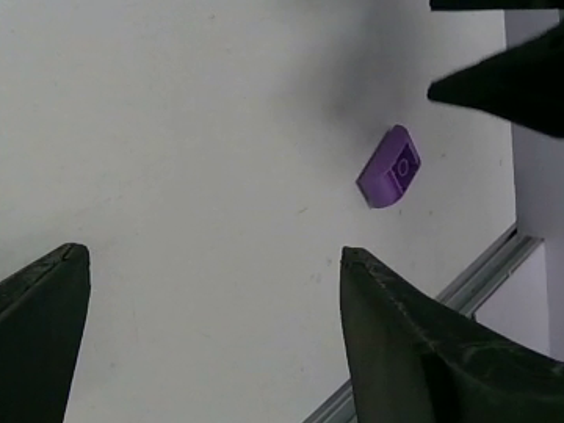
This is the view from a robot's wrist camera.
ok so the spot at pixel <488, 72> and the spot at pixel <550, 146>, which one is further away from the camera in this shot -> The spot at pixel <550, 146>.
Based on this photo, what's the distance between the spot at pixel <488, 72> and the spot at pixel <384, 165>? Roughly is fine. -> About 0.15 meters, straight-line.
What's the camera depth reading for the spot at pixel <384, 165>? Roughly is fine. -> That's 0.47 meters.
